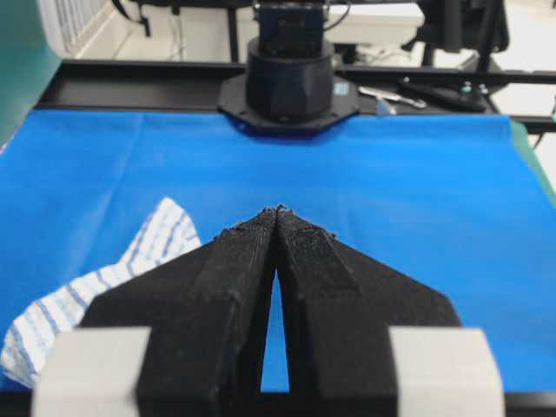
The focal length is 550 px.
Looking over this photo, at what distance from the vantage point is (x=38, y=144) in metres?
0.738

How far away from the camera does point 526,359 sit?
0.286 feet

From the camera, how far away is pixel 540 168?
707 millimetres

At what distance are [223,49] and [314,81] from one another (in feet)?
3.607

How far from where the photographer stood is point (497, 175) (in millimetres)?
692

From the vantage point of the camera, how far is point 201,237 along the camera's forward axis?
0.579m

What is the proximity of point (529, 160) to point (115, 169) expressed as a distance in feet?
1.758

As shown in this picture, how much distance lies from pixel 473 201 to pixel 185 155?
36.0 centimetres

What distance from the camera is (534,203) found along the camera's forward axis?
0.642m

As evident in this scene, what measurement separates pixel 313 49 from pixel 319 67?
2.5 centimetres

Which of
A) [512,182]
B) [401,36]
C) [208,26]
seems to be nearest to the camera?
[512,182]

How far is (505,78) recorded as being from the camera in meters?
0.956

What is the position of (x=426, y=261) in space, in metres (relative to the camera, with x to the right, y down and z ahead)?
(0.037, 0.013, 0.129)

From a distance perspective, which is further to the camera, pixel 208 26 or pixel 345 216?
pixel 208 26

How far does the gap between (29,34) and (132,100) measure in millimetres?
182

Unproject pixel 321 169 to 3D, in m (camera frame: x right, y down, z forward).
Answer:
(0.067, -0.044, 0.695)

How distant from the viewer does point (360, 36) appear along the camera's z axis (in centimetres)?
159.5

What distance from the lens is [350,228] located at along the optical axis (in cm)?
59.8

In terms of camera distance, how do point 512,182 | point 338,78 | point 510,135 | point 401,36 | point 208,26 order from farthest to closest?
point 208,26 > point 401,36 > point 338,78 > point 510,135 > point 512,182

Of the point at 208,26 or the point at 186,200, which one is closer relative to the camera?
the point at 186,200

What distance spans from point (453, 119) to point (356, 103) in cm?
14.0

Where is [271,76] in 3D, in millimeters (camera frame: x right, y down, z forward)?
(4, -173, 745)
